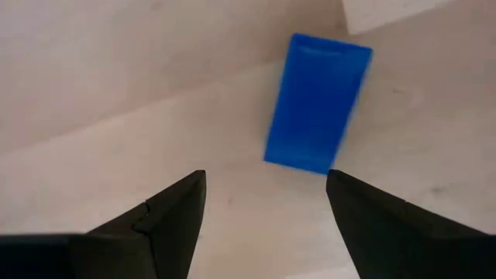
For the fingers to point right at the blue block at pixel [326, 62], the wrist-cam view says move up.
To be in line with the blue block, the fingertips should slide 23 millimetres to the right.
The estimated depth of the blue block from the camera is 104 millimetres.
